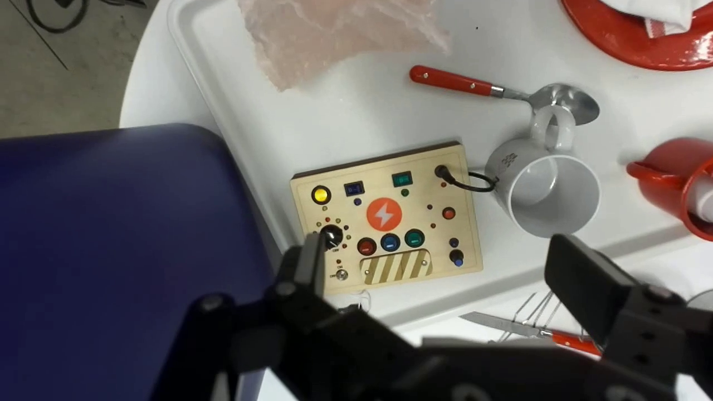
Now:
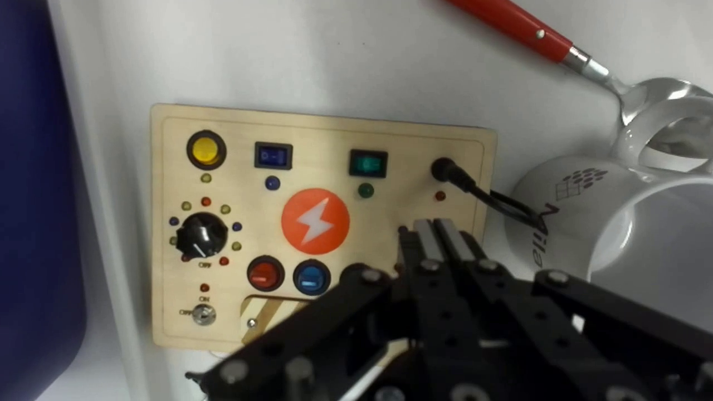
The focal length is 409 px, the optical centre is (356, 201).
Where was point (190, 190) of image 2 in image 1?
[318, 216]
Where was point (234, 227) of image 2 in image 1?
[345, 228]
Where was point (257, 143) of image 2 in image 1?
[344, 185]
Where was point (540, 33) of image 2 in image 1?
[472, 85]
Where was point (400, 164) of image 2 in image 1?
[418, 175]
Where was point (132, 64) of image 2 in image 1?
[269, 161]
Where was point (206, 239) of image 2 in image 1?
[333, 238]
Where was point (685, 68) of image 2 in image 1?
[560, 76]
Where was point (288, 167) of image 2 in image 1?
[363, 192]
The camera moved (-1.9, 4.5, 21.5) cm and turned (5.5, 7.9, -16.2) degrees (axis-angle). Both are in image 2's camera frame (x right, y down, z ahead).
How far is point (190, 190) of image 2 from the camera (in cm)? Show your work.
In image 1: (318, 216)
Lens distortion: small
Corrected for the turn = (318, 216) rotated by (-5.5, -7.9, 16.2) degrees = (252, 236)
Parallax in x = 252 - 190 = 62 px
Pixels from centre = 252 - 356 = -104 px
Depth = (focal length * move right - pixels from centre * move ahead) / parallax = (409 * (-1.9) - (-104) * 21.5) / 62 = (-777.1 - (-2236)) / 62 = 1458.9 / 62 = 23.5 cm
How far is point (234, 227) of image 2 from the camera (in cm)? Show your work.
In image 1: (345, 228)
Lens distortion: small
Corrected for the turn = (345, 228) rotated by (-5.5, -7.9, 16.2) degrees = (275, 256)
Parallax in x = 275 - 234 = 41 px
Pixels from centre = 275 - 356 = -81 px
Depth = (focal length * move right - pixels from centre * move ahead) / parallax = (409 * (-1.9) - (-81) * 21.5) / 41 = (-777.1 - (-1741.5)) / 41 = 964.4 / 41 = 23.5 cm
